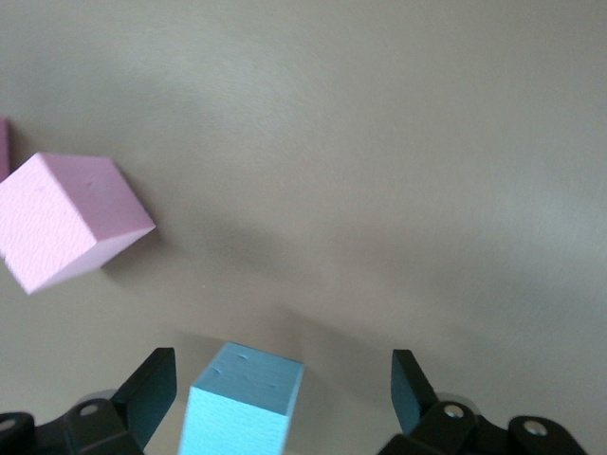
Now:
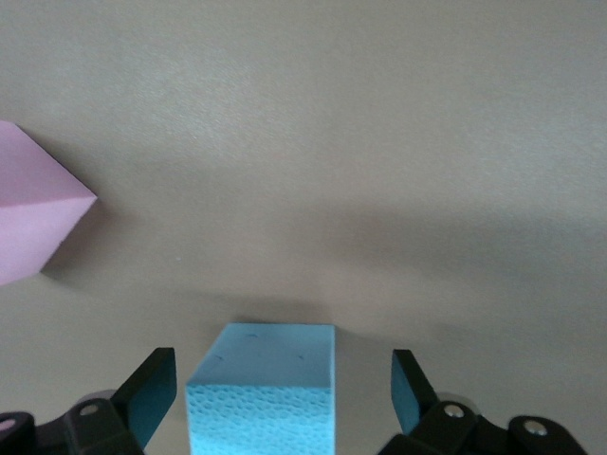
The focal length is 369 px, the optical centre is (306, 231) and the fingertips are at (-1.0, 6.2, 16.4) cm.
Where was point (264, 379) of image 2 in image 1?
[245, 398]
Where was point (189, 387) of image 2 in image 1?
[191, 393]
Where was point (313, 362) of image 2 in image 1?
[280, 392]
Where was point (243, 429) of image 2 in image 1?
[225, 439]
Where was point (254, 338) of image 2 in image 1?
[243, 361]
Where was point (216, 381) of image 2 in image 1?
[212, 391]
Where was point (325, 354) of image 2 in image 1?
[290, 387]
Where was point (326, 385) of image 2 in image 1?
[285, 413]
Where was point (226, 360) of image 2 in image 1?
[221, 375]
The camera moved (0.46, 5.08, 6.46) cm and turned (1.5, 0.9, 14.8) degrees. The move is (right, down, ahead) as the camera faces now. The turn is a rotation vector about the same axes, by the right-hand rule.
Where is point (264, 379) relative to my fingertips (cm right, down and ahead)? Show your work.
In image 1: (245, 398)
Lens distortion: small
Without the rotation = (245, 398) rotated by (-1.5, -0.9, -14.8) degrees = (285, 421)
Shift in y = 421 - 379 = 42 px
Pixels from centre = 421 - 231 = 190 px
Depth = (focal length * move down - pixels from centre * move ahead) / shift = (369 * 5.08 - 190 * 6.46) / 42 = (1874.52 - 1227.4) / 42 = 647.12 / 42 = 15.4 cm
Right of the camera = (x - centre x) * depth / focal length = (264 - 306) * 15.4 / 369 = -1.8 cm
Down from the camera = (y - centre y) * depth / focal length = (379 - 231) * 15.4 / 369 = 6.2 cm
Offset = (right, down, depth) - fingertips = (-1.8, 6.2, 15.4) - (-1.0, 6.2, 16.4) = (-0.8, 0.0, -1.0) cm
If I closed now, would that point be between the fingertips? yes
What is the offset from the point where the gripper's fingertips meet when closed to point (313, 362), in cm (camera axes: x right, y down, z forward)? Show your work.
In image 1: (280, 392)
Lens distortion: small
Without the rotation = (280, 392) rotated by (-1.5, -0.9, -14.8) degrees = (318, 406)
Shift in y = 406 - 362 = 44 px
Pixels from centre = 406 - 231 = 175 px
Depth = (focal length * move down - pixels from centre * move ahead) / shift = (369 * 5.08 - 175 * 6.46) / 44 = (1874.52 - 1130.5) / 44 = 744.02 / 44 = 16.9 cm
Right of the camera = (x - centre x) * depth / focal length = (313 - 306) * 16.9 / 369 = 0.3 cm
Down from the camera = (y - centre y) * depth / focal length = (362 - 231) * 16.9 / 369 = 6.0 cm
Offset = (right, down, depth) - fingertips = (0.3, 6.0, 16.9) - (-1.0, 6.2, 16.4) = (1.3, -0.2, 0.5) cm
If I closed now, would that point be between the fingertips? yes
